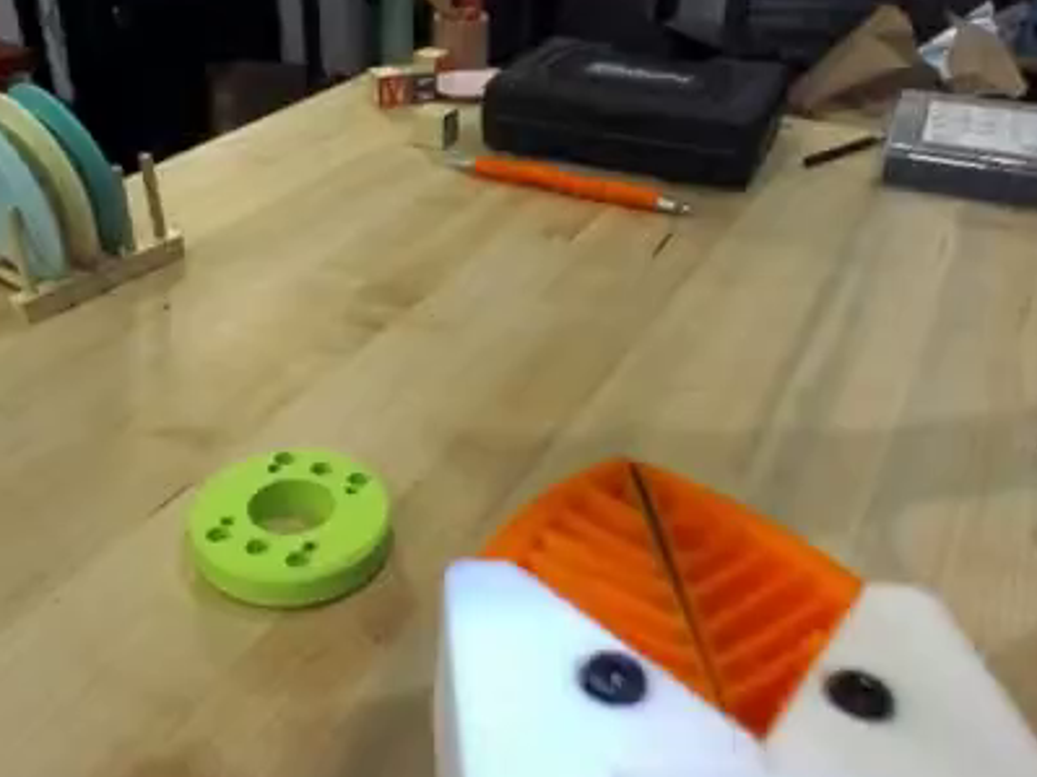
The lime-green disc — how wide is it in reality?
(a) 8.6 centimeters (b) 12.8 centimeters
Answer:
a
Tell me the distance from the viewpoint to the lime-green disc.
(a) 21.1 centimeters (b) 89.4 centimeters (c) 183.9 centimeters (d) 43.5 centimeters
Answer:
d
